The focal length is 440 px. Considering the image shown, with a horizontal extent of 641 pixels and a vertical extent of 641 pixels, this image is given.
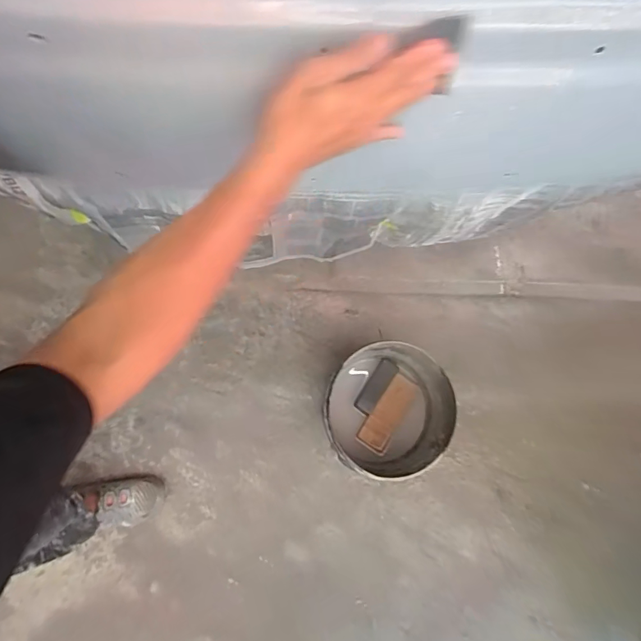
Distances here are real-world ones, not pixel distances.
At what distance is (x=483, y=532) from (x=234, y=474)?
0.707 metres

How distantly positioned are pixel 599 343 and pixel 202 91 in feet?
4.504

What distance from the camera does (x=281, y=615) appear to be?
117.9 cm

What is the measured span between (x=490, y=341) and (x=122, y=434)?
1.136 meters

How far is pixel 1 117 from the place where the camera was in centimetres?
45.7

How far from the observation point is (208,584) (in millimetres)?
1215

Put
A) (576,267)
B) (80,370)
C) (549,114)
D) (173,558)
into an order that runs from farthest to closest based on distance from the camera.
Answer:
(576,267), (173,558), (549,114), (80,370)

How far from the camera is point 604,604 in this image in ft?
3.519

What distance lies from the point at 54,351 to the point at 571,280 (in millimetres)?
1512

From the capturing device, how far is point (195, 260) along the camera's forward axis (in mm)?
360

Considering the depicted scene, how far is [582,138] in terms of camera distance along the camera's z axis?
1.644 feet

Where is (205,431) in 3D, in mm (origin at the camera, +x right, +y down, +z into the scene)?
(-341, 331, 1303)

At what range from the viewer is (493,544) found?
1178 millimetres

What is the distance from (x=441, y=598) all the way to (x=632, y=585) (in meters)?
0.464

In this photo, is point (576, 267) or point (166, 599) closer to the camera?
point (166, 599)

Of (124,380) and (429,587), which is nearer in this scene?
(124,380)

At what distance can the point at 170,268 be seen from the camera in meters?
0.359

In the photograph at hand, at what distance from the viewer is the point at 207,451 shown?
1.281 m

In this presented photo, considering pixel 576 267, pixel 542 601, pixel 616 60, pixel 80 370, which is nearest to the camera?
pixel 80 370

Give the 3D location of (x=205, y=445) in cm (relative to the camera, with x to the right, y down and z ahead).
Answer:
(-33.8, 36.6, 128.7)

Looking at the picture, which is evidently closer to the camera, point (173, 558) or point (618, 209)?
point (173, 558)

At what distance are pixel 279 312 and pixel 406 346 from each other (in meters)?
0.489

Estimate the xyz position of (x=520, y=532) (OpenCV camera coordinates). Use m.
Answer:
(0.538, 0.573, 1.184)
